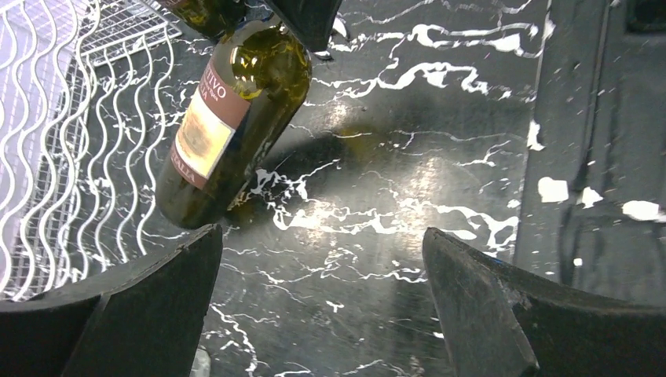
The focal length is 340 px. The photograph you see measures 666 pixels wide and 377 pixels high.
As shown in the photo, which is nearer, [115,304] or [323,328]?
[115,304]

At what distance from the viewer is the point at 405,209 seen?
0.958 ft

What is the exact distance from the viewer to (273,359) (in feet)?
1.045

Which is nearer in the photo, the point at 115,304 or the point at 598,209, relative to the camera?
the point at 115,304

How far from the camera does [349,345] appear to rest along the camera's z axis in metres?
0.291

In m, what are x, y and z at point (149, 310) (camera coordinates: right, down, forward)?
(-0.047, 0.031, 0.089)

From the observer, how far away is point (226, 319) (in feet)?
1.145

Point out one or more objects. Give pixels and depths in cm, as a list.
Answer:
- bottle (228,118): 24.2 cm
- rack (47,141): 56.2 cm

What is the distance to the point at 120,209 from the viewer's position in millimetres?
449

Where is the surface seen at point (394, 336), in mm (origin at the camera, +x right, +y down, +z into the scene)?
(56, 118, 277)

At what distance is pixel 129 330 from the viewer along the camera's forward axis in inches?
3.14

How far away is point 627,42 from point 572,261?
6.57 inches

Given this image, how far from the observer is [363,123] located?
1.063 ft

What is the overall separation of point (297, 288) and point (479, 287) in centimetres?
24.6

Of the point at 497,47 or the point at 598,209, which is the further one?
the point at 497,47

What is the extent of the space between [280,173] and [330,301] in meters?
0.136

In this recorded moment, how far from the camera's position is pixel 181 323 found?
0.354 ft

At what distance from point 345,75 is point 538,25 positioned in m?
0.170
